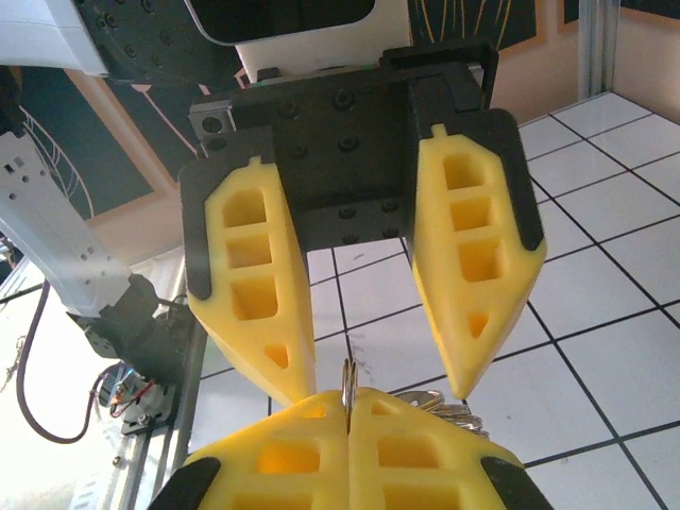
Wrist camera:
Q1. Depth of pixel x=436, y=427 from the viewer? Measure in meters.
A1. 0.072

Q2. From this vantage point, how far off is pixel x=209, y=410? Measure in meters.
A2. 0.490

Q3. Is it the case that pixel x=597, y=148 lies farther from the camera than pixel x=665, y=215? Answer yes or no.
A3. yes

